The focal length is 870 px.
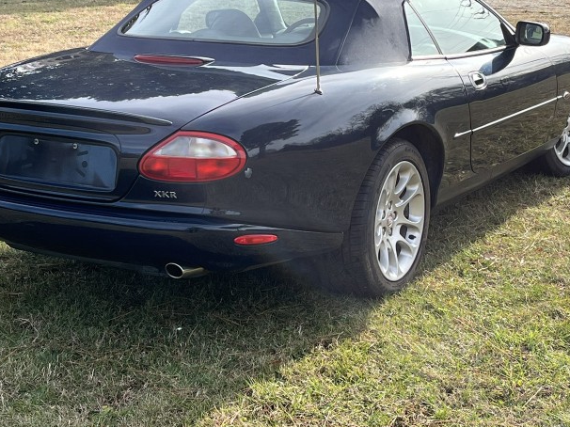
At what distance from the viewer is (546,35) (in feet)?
16.2

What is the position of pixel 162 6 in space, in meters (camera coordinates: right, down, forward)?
(-0.65, -1.10, 4.56)

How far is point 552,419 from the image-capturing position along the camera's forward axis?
2.92 meters

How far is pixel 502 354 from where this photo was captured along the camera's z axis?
3361mm

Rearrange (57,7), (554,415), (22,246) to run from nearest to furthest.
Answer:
(554,415)
(22,246)
(57,7)

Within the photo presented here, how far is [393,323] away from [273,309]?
1.70ft

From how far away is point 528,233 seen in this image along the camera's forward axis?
4.70 metres

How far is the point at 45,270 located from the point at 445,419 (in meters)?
2.15

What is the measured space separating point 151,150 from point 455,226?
2.26 m

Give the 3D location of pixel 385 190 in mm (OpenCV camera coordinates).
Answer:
(438, -101, 3808)

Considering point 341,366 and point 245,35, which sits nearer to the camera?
point 341,366

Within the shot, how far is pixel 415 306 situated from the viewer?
12.4 ft

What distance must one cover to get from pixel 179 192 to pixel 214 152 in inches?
7.6

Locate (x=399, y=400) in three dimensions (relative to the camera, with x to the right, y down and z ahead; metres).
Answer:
(0.40, 0.65, 3.04)

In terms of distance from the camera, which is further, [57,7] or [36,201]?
[57,7]

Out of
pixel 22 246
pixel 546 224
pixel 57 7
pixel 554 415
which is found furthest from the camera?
pixel 57 7

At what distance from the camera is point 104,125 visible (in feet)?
10.4

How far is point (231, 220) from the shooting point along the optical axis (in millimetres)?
3152

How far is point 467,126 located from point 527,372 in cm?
147

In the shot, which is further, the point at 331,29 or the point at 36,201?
the point at 331,29

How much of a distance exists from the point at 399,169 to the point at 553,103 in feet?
5.95

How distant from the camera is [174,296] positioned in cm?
389

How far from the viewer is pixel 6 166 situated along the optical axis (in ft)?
11.2
